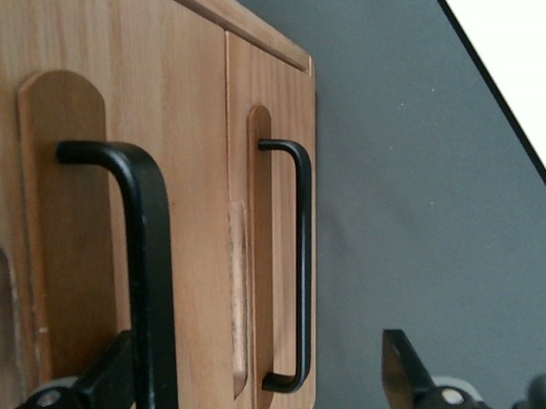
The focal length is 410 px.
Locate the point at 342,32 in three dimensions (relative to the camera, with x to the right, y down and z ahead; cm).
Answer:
(6.2, -15.4, 35.7)

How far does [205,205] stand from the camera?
0.688 ft

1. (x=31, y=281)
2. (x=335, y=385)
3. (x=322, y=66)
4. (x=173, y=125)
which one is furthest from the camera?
(x=335, y=385)

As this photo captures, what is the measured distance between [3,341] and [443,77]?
1.106ft

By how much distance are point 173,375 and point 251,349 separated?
14.0 centimetres

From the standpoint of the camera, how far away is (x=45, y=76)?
0.12m

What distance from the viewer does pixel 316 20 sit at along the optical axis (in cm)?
36.5

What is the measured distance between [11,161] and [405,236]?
1.032 feet

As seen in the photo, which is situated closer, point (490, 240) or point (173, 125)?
point (173, 125)

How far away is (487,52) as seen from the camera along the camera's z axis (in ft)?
1.02

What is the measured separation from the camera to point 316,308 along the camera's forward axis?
40.7 centimetres

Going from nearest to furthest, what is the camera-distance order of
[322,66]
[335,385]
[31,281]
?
[31,281] → [322,66] → [335,385]

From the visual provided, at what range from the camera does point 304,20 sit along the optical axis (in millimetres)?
369

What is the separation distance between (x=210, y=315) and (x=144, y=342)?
0.321 ft

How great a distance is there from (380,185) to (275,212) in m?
0.12

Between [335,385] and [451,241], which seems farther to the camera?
[335,385]

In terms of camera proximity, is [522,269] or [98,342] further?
[522,269]

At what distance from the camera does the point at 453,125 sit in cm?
33.2

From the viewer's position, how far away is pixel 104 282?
0.14 metres

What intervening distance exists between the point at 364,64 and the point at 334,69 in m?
0.03

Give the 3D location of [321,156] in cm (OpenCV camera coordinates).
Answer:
(4.6, -4.6, 38.3)

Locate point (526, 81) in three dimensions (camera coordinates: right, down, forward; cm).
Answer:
(19.6, -9.5, 30.5)

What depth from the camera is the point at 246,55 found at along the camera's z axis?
24.5 centimetres
